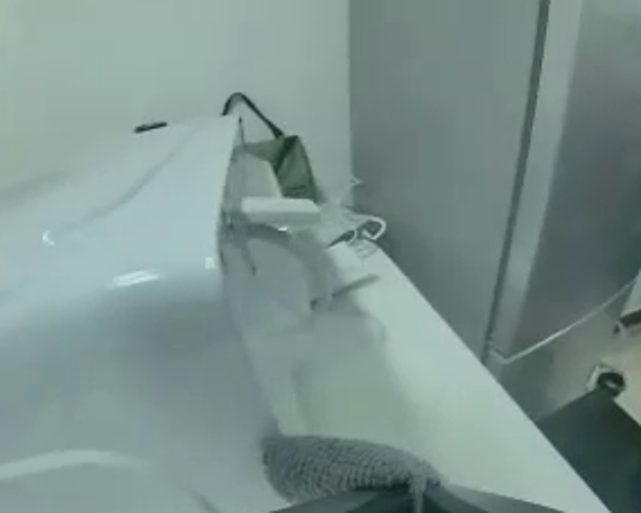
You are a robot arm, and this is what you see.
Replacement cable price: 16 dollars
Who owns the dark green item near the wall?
Can't tell from the photo.
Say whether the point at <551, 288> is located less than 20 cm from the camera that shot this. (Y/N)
N.
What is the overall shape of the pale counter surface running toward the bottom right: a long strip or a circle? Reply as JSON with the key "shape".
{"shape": "long strip"}
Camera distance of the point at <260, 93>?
91.1 cm.
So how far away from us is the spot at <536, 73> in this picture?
35.9 cm.
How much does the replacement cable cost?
The replacement cable costs 16 dollars.
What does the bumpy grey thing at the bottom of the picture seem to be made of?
It seems to be made of a textured, knitted-looking fabric or a soft rubbery material.
